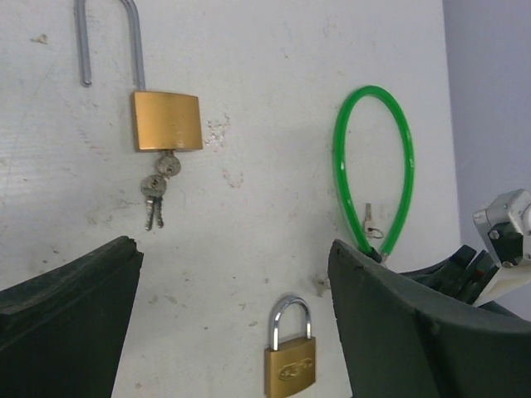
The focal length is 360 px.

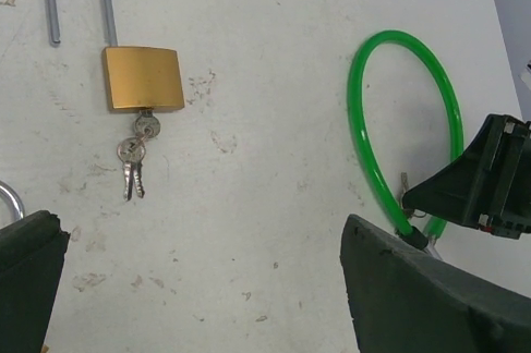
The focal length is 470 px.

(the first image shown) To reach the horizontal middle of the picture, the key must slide right.
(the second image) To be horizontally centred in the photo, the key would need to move right.
